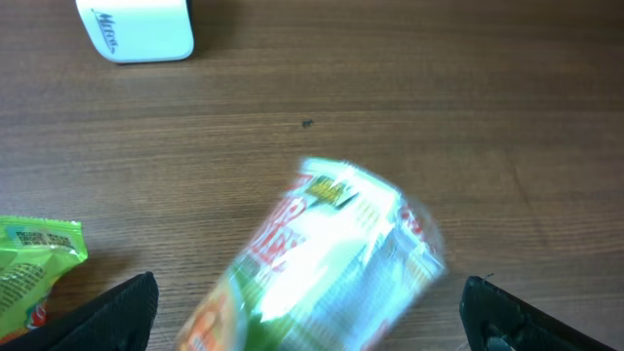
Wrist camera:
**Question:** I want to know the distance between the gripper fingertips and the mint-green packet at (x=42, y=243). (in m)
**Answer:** roughly 0.172 metres

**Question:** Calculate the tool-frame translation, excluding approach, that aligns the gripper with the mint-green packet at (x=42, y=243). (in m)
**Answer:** left by 0.151 metres, then down by 0.038 metres

